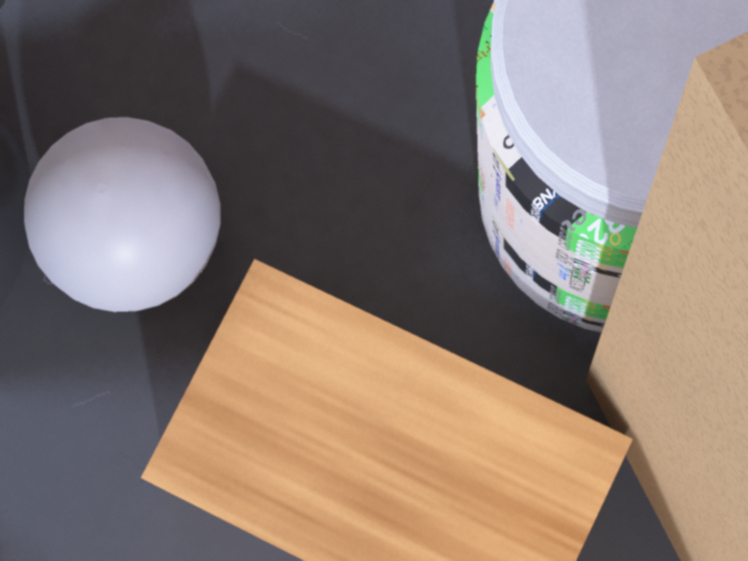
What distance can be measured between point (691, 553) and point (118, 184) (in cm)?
14.8

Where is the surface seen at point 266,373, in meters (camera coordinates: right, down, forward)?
(-0.024, 0.020, 0.372)

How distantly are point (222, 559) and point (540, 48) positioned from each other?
0.15 m

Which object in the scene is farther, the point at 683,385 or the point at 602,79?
the point at 602,79

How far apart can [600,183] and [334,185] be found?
125 millimetres

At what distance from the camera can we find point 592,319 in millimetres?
385

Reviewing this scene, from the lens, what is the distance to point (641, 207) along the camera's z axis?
0.30 m

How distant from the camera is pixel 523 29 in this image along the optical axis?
0.31 metres

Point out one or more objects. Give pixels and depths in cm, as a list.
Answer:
- ball (122, 214): 37.1 cm

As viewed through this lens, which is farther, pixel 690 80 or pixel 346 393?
pixel 346 393

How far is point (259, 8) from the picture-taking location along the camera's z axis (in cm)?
42.6

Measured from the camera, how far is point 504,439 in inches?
14.37

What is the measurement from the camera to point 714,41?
0.30 m

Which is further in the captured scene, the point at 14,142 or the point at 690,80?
the point at 14,142

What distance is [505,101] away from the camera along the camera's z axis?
12.07 inches

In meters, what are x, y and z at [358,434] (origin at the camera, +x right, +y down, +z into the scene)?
(-0.003, 0.033, 0.368)

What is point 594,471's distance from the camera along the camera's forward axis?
0.36 m

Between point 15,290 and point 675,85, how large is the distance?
18.4cm
